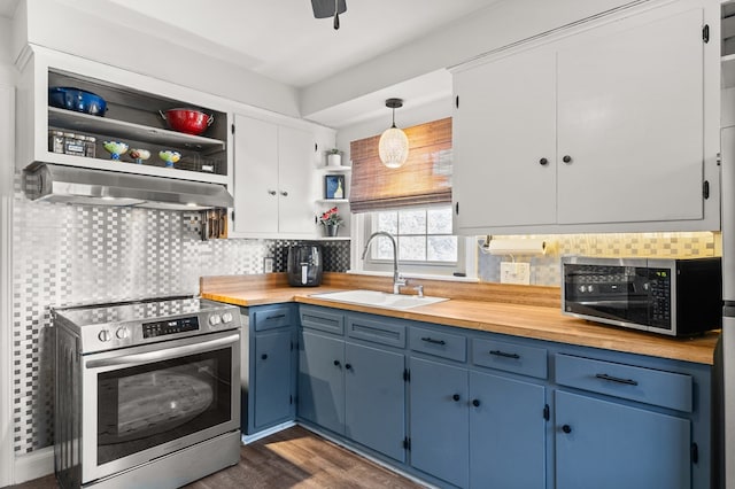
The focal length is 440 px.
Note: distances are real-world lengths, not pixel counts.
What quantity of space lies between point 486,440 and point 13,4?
3.20 meters

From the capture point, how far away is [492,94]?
91.4 inches

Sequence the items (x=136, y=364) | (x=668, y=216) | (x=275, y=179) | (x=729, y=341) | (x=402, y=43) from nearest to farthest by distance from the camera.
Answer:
(x=729, y=341) → (x=668, y=216) → (x=136, y=364) → (x=402, y=43) → (x=275, y=179)

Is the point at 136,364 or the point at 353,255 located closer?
the point at 136,364

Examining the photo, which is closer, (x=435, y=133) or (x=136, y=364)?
(x=136, y=364)

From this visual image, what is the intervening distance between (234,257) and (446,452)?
6.74 ft

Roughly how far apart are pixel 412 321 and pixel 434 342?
169mm

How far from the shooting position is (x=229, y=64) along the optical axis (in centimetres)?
297

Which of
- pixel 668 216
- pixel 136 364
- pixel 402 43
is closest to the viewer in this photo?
pixel 668 216

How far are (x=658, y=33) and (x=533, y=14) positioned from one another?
573 mm

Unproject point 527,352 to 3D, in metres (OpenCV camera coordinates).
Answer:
(0.68, 0.46, 1.84)

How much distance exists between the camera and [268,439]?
9.23ft

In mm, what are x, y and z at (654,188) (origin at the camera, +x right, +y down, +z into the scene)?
(1190, -231, 1808)

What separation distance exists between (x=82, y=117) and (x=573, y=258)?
2.60 m

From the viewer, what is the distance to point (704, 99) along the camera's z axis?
1698 millimetres

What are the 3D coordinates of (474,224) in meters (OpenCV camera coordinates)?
(0.59, -0.11, 2.38)

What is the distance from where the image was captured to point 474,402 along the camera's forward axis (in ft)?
6.61

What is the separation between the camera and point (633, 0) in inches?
72.4

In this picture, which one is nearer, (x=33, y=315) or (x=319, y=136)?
(x=33, y=315)

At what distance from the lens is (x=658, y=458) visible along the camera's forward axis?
59.3 inches

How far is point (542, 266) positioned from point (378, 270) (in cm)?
138

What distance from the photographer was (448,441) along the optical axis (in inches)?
84.1

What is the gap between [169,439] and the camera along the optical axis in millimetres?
2285
